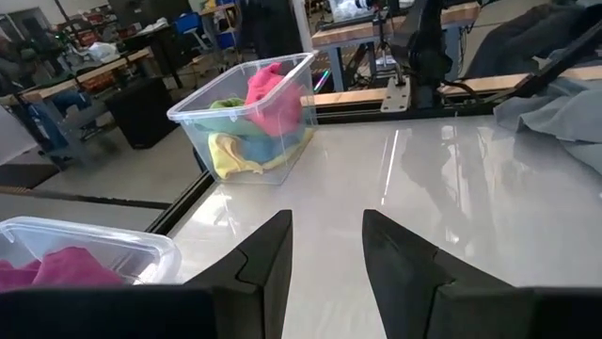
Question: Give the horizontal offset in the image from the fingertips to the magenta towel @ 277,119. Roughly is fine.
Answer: 5cm left

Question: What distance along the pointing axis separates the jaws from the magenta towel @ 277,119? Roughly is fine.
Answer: 39cm

